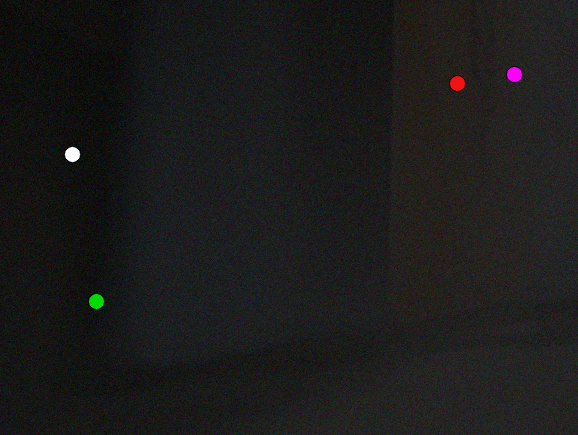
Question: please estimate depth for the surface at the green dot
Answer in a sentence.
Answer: I'd estimate 10.3 cm.

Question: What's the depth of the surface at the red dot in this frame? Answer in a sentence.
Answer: I'd estimate 10.6 cm.

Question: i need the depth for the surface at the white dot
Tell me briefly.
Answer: Roughly 10.1 cm from the viewpoint.

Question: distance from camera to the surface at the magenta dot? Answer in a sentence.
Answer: It's about 12.0 cm away.

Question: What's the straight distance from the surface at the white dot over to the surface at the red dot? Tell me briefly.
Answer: Roughly 4.7 cm.

